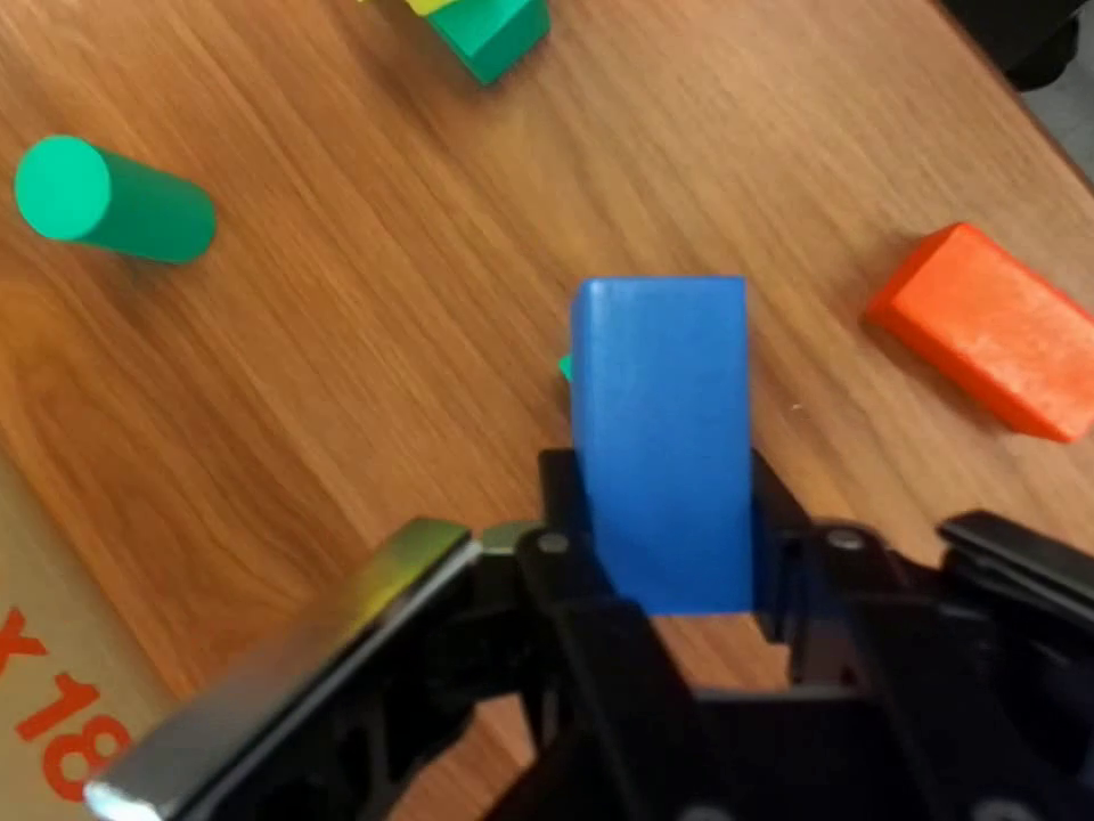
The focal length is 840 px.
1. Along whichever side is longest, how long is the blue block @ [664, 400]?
6.3 cm
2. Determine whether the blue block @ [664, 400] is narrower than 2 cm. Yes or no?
no
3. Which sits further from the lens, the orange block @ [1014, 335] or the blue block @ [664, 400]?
the orange block
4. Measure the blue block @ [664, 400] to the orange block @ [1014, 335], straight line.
12.3 cm
